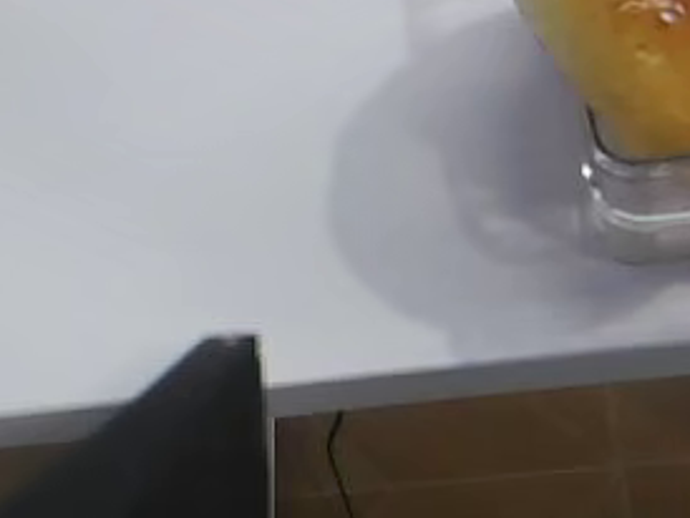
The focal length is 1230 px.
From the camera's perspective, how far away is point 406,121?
32.1cm

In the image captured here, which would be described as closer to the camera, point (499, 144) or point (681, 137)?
point (681, 137)

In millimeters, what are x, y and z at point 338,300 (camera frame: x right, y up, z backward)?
(-1, -10, -299)

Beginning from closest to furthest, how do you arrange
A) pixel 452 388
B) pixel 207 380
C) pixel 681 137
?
pixel 207 380, pixel 681 137, pixel 452 388

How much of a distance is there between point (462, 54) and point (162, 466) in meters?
0.252

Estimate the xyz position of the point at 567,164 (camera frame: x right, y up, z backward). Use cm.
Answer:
(5.6, 2.4, -30.6)

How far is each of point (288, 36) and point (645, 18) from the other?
0.413 ft

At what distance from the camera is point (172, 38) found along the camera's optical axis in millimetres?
344

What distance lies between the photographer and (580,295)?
28.9cm

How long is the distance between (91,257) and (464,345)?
0.315 ft

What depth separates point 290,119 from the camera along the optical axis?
0.326m

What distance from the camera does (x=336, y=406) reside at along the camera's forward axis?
29.9 centimetres

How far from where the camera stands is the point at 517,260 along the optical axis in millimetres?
297

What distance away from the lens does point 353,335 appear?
0.294 metres

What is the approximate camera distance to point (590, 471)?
1.092 m

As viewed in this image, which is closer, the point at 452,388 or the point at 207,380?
the point at 207,380

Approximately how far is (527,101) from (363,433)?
86.4 cm

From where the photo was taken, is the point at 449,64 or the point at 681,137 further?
the point at 449,64

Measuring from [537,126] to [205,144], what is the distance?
8.7 cm

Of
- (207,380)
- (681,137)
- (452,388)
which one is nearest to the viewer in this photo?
(207,380)

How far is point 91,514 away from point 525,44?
0.263 meters

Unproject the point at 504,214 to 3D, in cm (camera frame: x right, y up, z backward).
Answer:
(3.9, 1.1, -30.3)

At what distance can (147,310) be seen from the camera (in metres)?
0.305
